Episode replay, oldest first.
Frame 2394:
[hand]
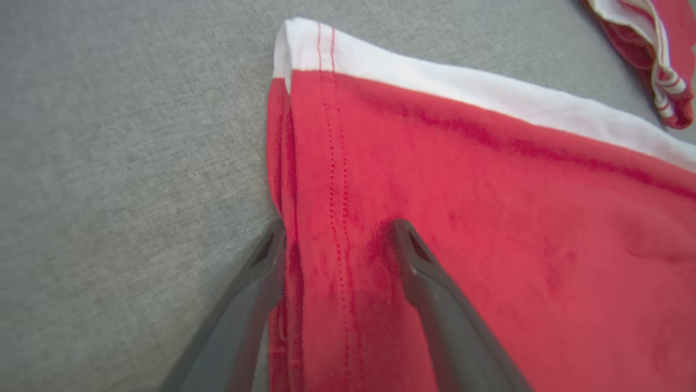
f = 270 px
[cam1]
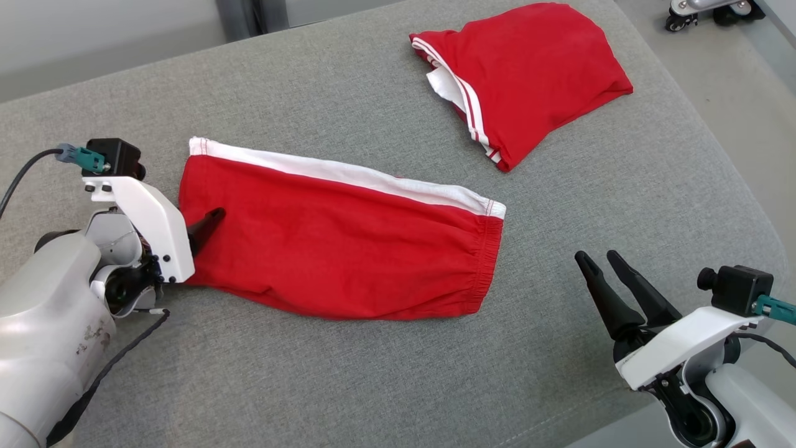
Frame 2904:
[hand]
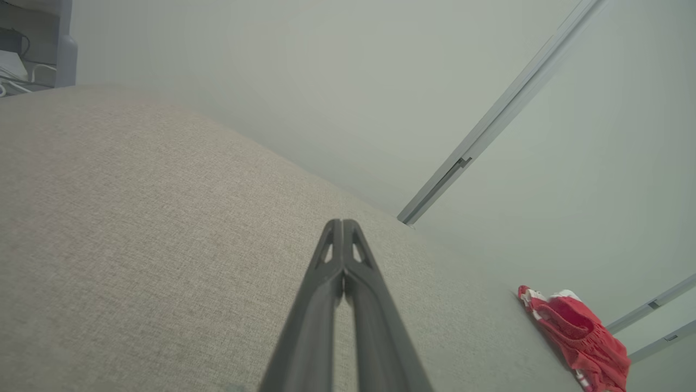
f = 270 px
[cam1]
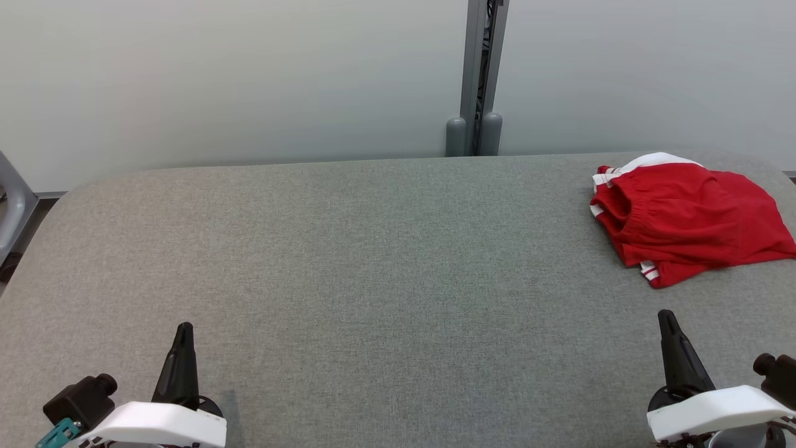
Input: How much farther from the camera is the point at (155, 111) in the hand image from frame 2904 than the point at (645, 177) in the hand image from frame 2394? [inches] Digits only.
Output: 7.3
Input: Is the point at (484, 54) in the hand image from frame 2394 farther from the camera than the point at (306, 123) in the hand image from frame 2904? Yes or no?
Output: no
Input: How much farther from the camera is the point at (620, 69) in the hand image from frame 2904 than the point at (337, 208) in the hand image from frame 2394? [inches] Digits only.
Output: 19.3
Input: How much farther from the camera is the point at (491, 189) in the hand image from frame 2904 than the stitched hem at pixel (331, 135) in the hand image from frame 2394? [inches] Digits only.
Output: 25.9
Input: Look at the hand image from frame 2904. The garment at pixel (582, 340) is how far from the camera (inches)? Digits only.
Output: 14.9
